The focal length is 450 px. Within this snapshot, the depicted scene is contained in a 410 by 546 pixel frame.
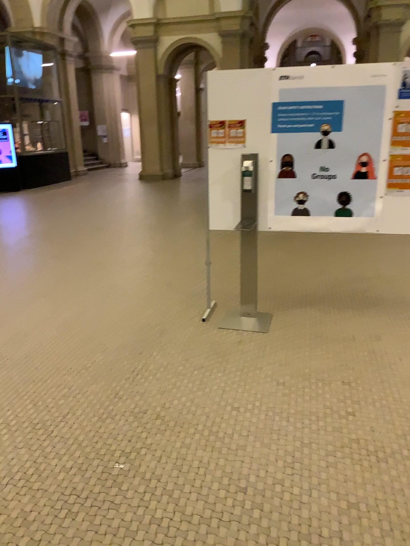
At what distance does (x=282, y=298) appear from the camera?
4.14 meters

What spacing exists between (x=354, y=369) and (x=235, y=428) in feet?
3.31

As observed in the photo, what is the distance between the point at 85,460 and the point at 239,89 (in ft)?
8.78

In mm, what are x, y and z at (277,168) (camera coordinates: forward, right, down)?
(3457, 561, -753)

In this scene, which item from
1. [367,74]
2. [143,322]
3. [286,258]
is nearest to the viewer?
[367,74]

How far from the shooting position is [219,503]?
1911 mm

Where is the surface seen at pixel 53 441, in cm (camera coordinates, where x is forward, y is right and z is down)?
(230, -77, 89)

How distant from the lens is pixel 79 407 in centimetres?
258

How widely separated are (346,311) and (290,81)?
191cm

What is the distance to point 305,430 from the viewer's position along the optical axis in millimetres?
2348

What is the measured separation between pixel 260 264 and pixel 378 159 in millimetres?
1867

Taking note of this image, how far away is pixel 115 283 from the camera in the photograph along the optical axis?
4586 millimetres

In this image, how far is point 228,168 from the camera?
11.6 ft

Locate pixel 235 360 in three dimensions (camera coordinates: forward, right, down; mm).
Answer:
(3090, 210, 638)

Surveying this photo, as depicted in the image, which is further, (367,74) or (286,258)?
(286,258)

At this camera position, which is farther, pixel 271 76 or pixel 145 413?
pixel 271 76

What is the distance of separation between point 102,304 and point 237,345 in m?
1.42

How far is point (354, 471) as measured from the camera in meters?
2.06

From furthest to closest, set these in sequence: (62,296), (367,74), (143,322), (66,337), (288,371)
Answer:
(62,296) > (143,322) > (66,337) > (367,74) > (288,371)

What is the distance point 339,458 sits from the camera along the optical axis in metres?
2.15

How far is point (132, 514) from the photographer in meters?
1.88

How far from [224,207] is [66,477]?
2.27m

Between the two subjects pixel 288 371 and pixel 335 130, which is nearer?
pixel 288 371
